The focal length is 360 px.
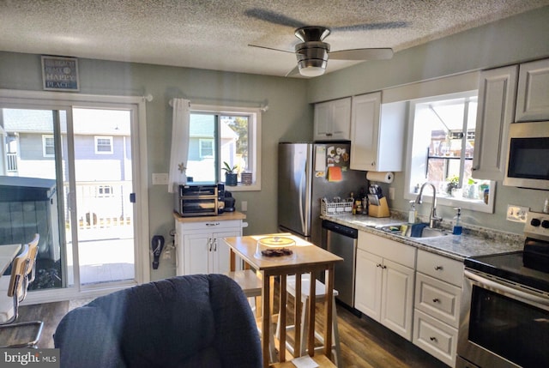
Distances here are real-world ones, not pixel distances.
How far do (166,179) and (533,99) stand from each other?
3.20 m

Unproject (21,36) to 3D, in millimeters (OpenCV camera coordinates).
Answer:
(-1948, -1138, 2744)

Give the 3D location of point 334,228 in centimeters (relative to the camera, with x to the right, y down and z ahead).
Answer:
(59, 44, 351)

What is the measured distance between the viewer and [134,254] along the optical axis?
3.82m

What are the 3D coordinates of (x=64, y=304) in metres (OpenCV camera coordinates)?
(-2.06, 1.19, 3.49)

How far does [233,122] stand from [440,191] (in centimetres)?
232

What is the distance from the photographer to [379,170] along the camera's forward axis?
341cm

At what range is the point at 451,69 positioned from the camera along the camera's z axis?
8.64 feet

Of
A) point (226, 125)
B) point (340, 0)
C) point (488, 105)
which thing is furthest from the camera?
point (226, 125)

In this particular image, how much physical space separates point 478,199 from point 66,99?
3792 mm

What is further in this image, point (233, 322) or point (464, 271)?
point (464, 271)

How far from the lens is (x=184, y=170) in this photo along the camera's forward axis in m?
3.72

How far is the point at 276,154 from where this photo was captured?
4262 millimetres

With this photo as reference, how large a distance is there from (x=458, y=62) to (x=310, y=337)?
220 cm

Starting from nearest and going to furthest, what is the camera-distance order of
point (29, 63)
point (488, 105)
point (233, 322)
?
point (233, 322), point (488, 105), point (29, 63)

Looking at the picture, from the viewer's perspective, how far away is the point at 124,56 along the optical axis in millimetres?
3334

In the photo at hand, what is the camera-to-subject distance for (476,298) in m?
2.12

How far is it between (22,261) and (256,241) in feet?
5.01

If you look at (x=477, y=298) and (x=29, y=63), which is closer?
(x=477, y=298)

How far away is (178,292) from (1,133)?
297 cm

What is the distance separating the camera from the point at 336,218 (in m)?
3.49

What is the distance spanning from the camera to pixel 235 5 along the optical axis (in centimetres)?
210
